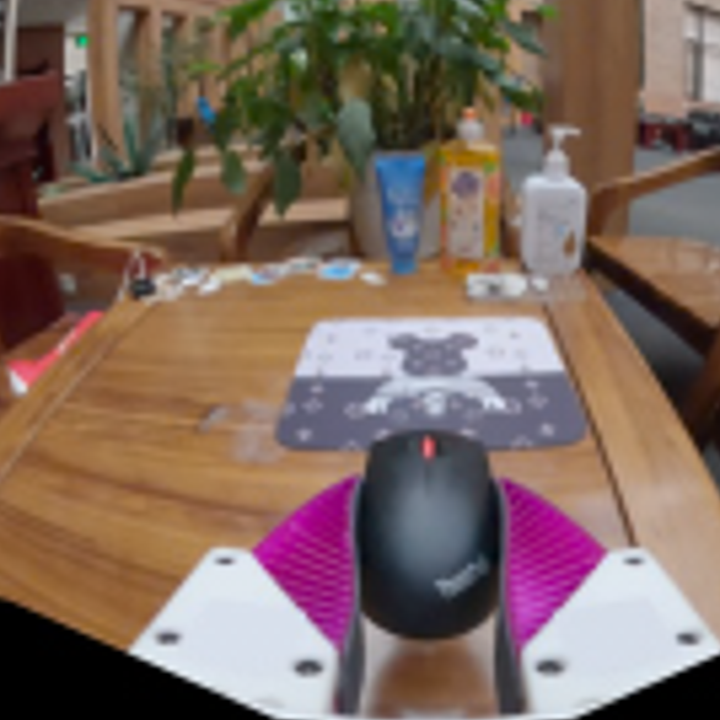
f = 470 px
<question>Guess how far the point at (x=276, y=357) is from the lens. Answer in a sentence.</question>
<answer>Looking through the camera, the point at (x=276, y=357) is about 19.1 inches away.</answer>
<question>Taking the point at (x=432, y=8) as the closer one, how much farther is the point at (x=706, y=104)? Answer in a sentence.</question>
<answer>The point at (x=706, y=104) is farther from the camera than the point at (x=432, y=8) by 160.2 inches.</answer>
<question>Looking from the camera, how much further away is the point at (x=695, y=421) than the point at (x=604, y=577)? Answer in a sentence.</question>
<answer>How much farther the point at (x=695, y=421) is than the point at (x=604, y=577) from the camera: 21.6 inches.</answer>
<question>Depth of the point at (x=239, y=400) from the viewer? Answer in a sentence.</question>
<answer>The point at (x=239, y=400) is at a depth of 16.8 inches.</answer>
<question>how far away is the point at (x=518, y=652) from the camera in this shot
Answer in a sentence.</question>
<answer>By my estimate, the point at (x=518, y=652) is 2.9 inches from the camera.</answer>
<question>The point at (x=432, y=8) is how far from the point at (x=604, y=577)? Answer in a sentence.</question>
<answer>The distance from the point at (x=604, y=577) to the point at (x=432, y=8) is 44.2 inches.</answer>
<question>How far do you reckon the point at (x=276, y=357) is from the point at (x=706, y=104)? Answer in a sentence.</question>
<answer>The distance of the point at (x=276, y=357) from the point at (x=706, y=104) is about 310.5 inches.</answer>
